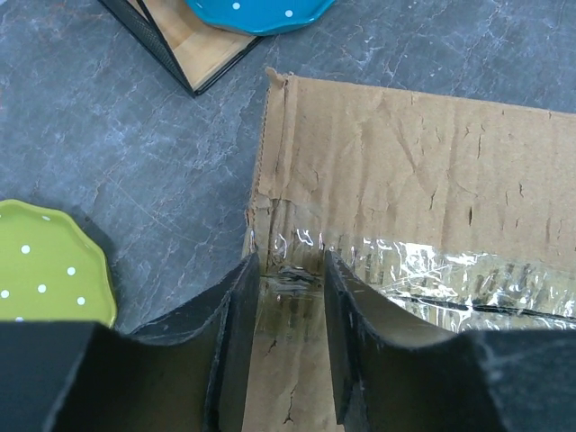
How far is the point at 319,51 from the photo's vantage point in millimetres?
358

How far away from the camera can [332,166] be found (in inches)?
6.11

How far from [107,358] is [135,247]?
326 mm

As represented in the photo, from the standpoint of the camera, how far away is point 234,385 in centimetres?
8.9

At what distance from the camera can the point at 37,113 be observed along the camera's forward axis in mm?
347

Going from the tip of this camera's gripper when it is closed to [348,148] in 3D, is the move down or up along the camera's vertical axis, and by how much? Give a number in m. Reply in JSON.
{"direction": "up", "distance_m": 0.049}

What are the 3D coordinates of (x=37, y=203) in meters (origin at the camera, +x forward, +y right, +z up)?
(0.337, -0.247, 0.013)

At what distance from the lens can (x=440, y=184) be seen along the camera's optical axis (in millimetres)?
156

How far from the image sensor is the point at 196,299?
0.316ft

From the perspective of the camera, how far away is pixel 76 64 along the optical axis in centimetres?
35.3

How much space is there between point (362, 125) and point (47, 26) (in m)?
0.378

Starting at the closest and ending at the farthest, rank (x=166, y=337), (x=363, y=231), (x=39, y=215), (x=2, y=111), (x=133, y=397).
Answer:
(x=133, y=397) → (x=166, y=337) → (x=363, y=231) → (x=39, y=215) → (x=2, y=111)

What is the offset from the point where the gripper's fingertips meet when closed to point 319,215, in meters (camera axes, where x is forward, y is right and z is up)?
(0.002, 0.013, 0.019)

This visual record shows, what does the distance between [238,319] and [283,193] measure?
0.228ft

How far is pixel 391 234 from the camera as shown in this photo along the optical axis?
5.96 inches

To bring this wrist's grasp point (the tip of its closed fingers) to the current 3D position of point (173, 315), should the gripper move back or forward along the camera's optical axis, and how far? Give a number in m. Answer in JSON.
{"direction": "back", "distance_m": 0.063}

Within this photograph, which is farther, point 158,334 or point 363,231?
point 363,231

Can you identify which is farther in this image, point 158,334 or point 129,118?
point 129,118

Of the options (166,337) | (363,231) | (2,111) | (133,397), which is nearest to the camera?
(133,397)

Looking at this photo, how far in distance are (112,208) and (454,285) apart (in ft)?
1.018

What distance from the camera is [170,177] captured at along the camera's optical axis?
1.122 ft

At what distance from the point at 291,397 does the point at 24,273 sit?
0.997 feet

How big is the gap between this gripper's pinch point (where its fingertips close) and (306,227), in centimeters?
1.6

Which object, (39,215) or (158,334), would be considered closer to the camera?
(158,334)

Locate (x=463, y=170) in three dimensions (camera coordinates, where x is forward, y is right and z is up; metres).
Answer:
(0.156, 0.076, 0.021)

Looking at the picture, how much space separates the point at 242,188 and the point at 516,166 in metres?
0.238

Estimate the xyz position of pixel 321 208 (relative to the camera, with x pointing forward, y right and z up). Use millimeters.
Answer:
(152, 12, 4)
